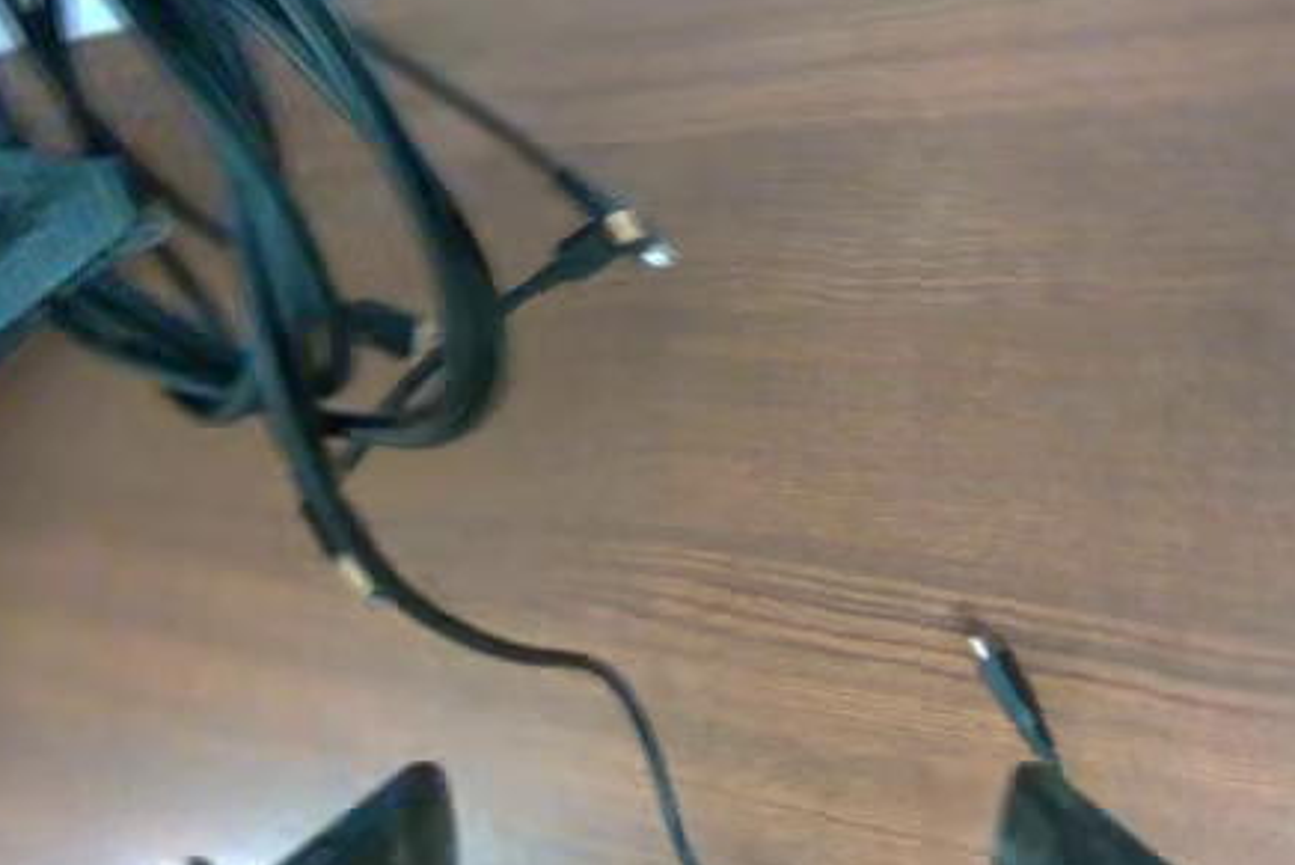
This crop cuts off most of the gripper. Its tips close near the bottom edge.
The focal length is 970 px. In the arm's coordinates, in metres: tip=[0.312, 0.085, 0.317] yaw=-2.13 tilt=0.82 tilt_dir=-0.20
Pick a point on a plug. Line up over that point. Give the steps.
Plug: at (996, 670)
Spot straight below the gripper: (1017, 814)
Error right in the image ≈ -0.004 m
Error up in the image ≈ 0.057 m
Image right, in the arm's axes = (cos(yaw), sin(yaw)) = (cos(-2.13), sin(-2.13)) = (-0.531, -0.848)
Image up, in the arm's axes = (-sin(yaw), cos(yaw)) = (0.848, -0.531)
Move = error right × image right + error up × image up = -0.004 × (-0.531, -0.848) + 0.057 × (0.848, -0.531) = (0.050, -0.027) m
Target = tip + move = (0.312, 0.085) + (0.050, -0.027) = (0.362, 0.058) m
Distance to move = √(0.050² + (-0.027)²) = 0.057 m
Lined up before moving (within 0.02 m)? 0.057 ≥ 0.02, so no
